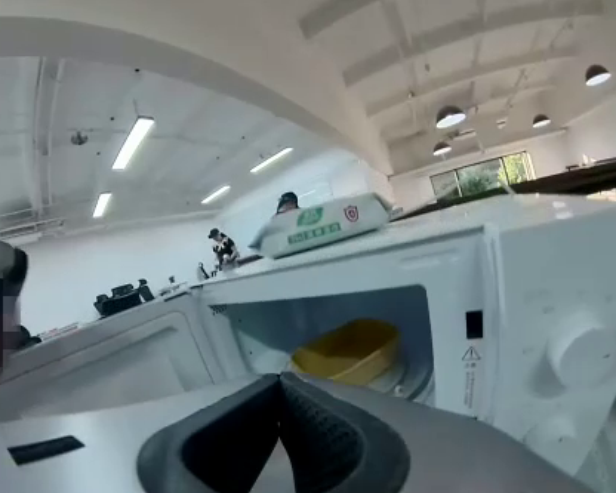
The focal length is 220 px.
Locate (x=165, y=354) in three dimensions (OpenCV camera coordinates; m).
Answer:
(-0.192, 0.146, 0.247)

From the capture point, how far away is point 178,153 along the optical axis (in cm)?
440.9

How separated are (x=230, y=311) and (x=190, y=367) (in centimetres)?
10.6

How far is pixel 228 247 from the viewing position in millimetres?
4396

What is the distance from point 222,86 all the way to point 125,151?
6.843 ft

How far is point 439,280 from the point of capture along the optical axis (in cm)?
15.3

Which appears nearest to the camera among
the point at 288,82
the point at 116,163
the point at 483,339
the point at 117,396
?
the point at 483,339

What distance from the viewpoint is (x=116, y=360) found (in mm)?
200

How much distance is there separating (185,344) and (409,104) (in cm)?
655.9

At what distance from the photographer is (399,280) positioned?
0.167 meters

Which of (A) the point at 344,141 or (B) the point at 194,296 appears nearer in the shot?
(B) the point at 194,296

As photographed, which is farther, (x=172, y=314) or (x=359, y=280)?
(x=172, y=314)

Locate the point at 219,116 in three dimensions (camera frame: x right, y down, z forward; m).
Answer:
(-1.658, -2.581, 3.874)

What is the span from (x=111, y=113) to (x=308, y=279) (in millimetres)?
4177

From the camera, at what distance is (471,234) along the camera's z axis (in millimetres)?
135

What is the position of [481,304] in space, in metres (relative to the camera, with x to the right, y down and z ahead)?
(0.121, 0.038, 0.134)

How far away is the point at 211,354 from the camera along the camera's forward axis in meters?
0.296

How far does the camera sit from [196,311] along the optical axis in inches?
11.57

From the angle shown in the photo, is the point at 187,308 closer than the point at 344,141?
Yes

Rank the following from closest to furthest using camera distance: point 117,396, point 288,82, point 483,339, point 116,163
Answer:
point 483,339
point 117,396
point 288,82
point 116,163

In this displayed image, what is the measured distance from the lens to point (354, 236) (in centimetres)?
30.1

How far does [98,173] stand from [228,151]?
10.283ft

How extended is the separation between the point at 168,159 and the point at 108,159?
1356 millimetres
